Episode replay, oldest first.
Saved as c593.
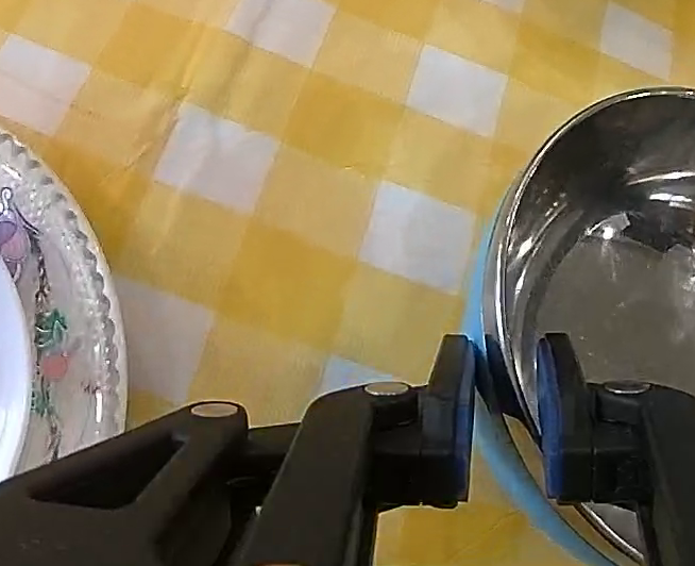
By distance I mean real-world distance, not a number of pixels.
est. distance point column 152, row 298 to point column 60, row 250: 2.9 centimeters
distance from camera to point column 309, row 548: 7.1 centimeters
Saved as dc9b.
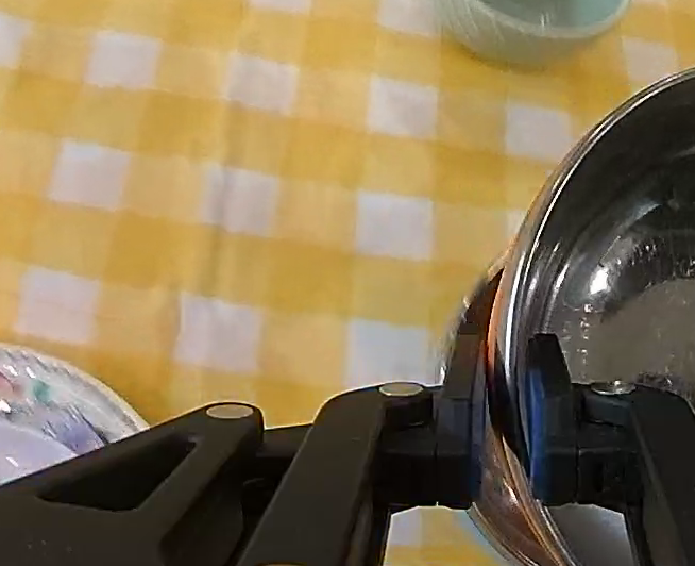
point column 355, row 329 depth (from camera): 30.0 centimeters
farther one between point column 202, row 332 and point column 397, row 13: Point column 397, row 13
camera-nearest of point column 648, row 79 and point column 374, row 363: Point column 374, row 363
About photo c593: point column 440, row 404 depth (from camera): 11.0 centimeters
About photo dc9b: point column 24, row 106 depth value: 30.9 centimeters
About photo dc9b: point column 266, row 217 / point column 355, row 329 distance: 5.6 centimeters
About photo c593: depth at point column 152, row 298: 20.8 centimeters
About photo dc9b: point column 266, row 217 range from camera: 31.0 centimeters
